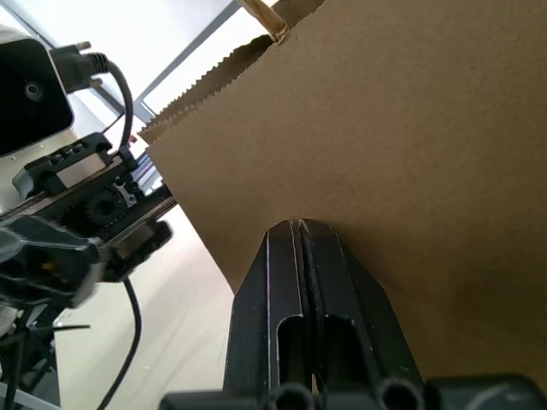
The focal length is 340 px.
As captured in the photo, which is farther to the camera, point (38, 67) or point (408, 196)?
point (38, 67)

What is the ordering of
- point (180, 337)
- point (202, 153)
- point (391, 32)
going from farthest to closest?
point (180, 337)
point (202, 153)
point (391, 32)

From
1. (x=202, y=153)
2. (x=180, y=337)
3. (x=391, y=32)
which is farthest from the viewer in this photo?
(x=180, y=337)

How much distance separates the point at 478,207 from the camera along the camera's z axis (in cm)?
7.6

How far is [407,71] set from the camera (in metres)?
0.08

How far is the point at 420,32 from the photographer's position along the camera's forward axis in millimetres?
75

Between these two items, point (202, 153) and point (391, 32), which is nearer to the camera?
point (391, 32)

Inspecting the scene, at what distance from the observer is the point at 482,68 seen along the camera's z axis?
7.0cm

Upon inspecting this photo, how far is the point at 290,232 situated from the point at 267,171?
0.072 feet

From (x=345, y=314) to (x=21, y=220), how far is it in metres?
0.12

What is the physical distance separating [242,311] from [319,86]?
0.06 meters

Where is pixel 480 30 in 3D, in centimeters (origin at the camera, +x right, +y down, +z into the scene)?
(4.3, -3.6, 6.8)

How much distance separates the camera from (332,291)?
0.07 m

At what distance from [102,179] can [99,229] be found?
0.02 meters

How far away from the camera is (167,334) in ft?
0.98

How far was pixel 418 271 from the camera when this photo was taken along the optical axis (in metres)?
0.09

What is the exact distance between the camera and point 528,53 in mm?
65

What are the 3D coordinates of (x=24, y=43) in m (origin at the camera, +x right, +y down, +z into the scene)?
(-0.087, -0.058, 0.119)

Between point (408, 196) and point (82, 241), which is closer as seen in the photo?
point (408, 196)

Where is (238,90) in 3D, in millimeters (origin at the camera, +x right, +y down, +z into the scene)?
(-8, -32, 94)

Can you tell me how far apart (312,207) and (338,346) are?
4.3 cm

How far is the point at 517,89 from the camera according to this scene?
0.07 m
